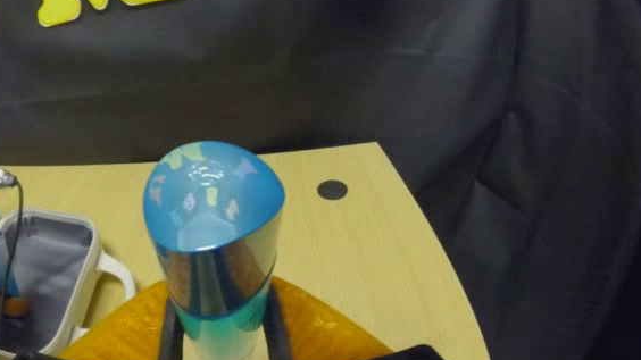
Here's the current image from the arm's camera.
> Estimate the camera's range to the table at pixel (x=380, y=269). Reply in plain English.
Close to 55.2 cm.
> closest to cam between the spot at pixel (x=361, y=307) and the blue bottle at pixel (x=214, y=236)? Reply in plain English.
Looks like the blue bottle at pixel (x=214, y=236).
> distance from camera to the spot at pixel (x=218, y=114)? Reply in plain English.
About 73.1 cm.
